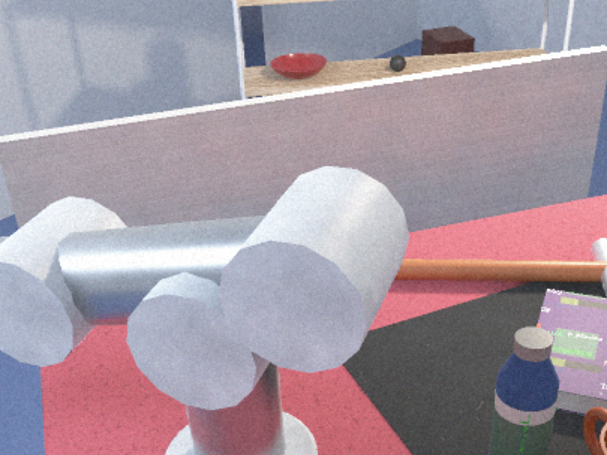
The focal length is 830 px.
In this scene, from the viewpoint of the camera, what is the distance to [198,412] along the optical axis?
650 millimetres

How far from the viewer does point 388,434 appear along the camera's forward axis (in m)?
0.774

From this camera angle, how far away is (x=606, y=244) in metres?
1.006

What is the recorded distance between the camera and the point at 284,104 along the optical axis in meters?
1.115

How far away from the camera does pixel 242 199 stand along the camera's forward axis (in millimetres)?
1161

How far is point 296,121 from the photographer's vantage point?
113.1 centimetres

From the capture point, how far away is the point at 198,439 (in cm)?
67.0

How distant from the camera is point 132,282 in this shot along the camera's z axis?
0.623 m
